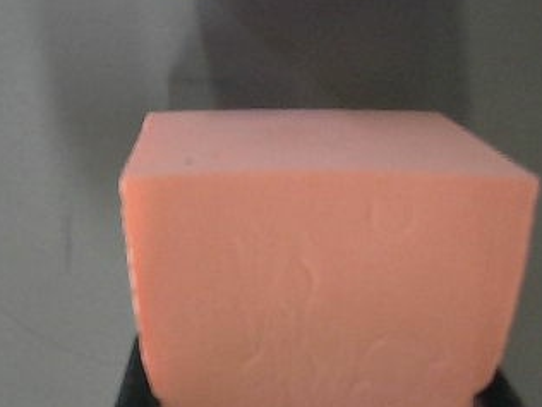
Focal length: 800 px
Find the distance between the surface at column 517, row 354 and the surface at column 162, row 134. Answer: ~0.120m
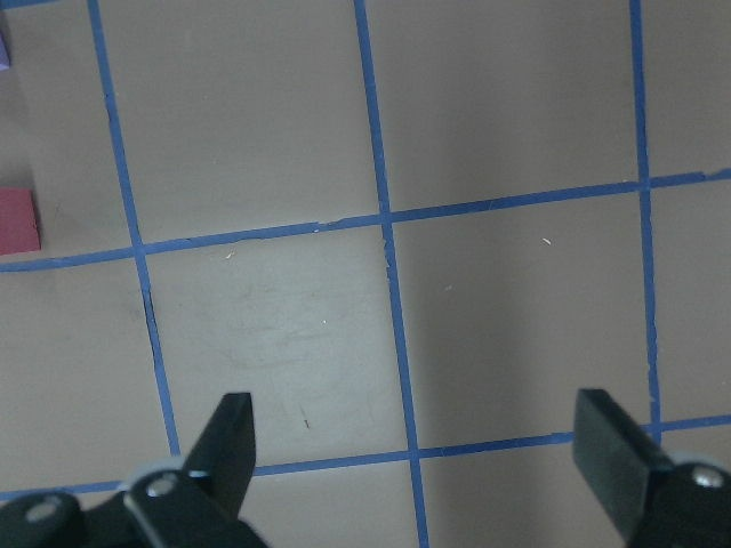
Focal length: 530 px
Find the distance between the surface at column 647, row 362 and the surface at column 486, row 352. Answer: ~0.156m
